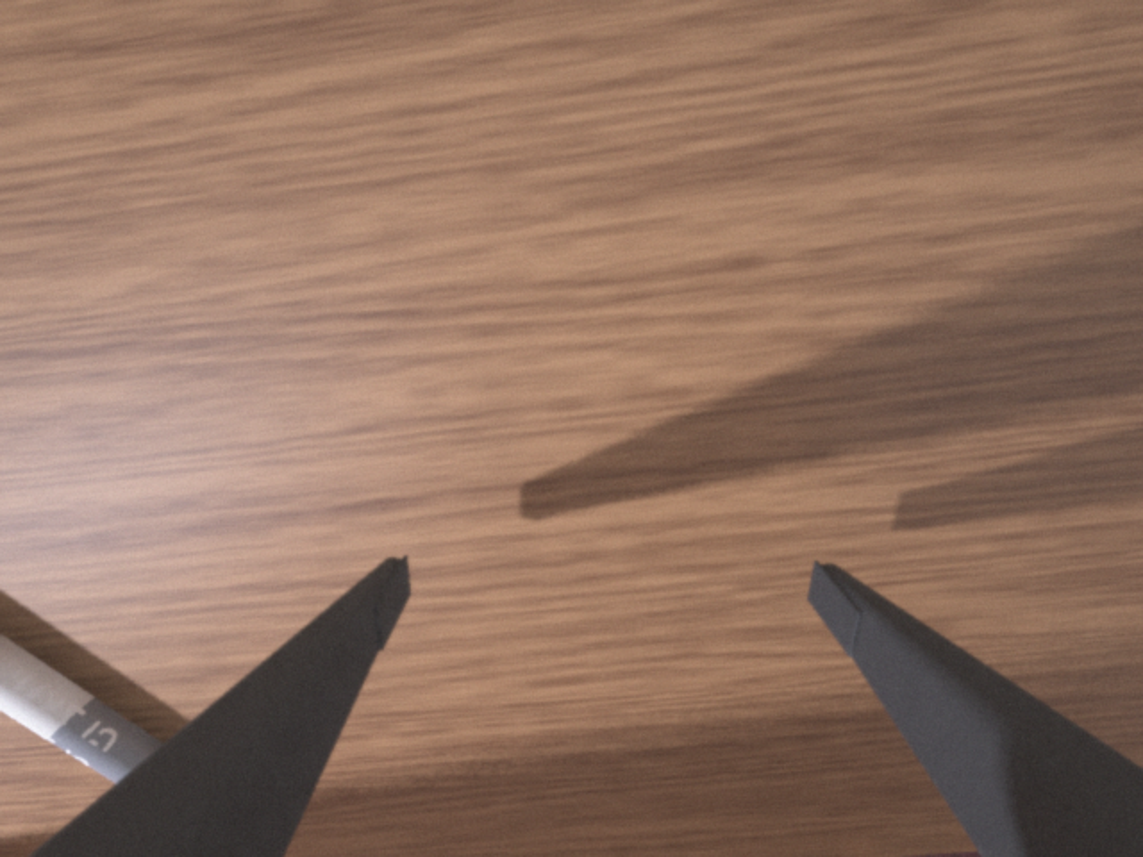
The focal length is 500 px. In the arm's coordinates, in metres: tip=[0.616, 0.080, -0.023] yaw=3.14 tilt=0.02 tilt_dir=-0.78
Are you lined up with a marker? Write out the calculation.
Marker: at (70, 715)
Where the gripper would land: (605, 536)
Offset right in the image: about -0.147 m
Offset up in the image: about -0.053 m
Image right, in the arm's axes = (cos(yaw), sin(yaw)) = (cos(3.14), sin(3.14)) = (-1.000, 0.002)
Image up, in the arm's axes = (-sin(yaw), cos(yaw)) = (-0.002, -1.000)
Move = offset right * image right + offset up * image up = -0.147 * (-1.000, 0.002) + (-0.053) * (-0.002, -1.000) = (0.147, 0.053) m
Goal = tip + move = (0.616, 0.080) + (0.147, 0.053) = (0.763, 0.133) m
Length of the move = sqrt(0.147^2 + 0.053^2) = 0.156 m
Lined up (within 0.02 m)? 0.156 >= 0.02, so no
